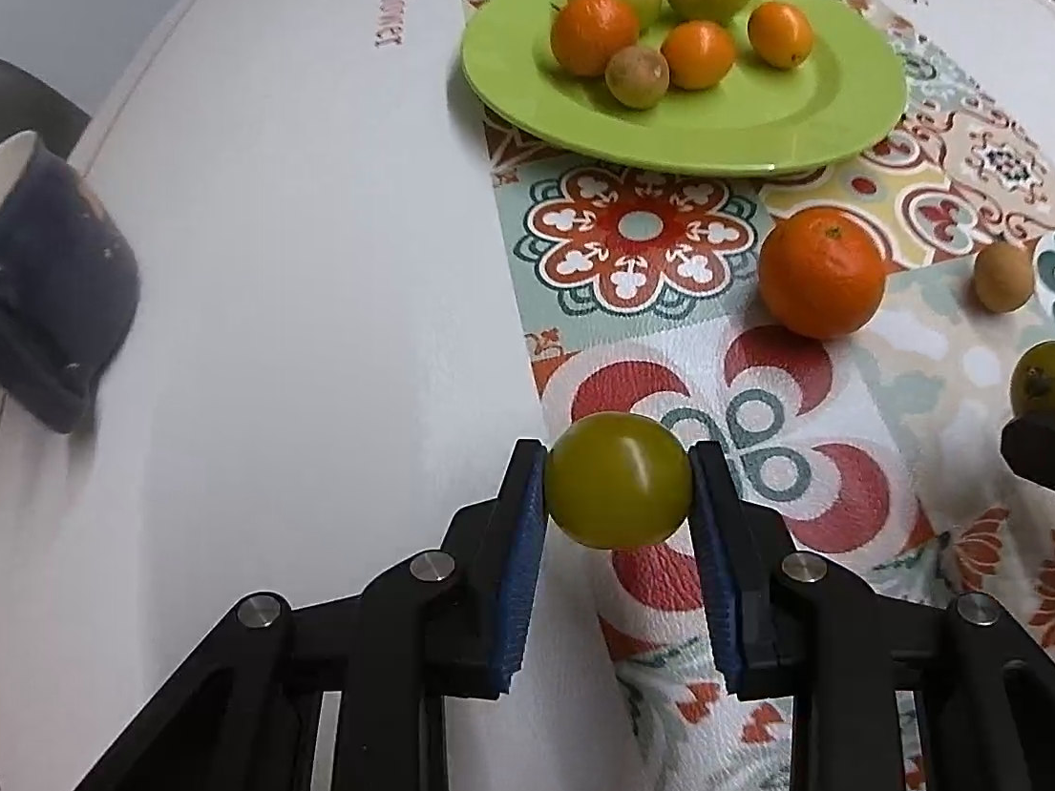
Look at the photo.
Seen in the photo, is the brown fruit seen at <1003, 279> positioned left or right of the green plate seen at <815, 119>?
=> right
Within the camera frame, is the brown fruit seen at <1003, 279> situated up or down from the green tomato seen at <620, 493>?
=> up
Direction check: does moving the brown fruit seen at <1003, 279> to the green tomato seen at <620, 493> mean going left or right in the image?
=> left
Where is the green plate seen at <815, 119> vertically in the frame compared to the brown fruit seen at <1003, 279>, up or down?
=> up
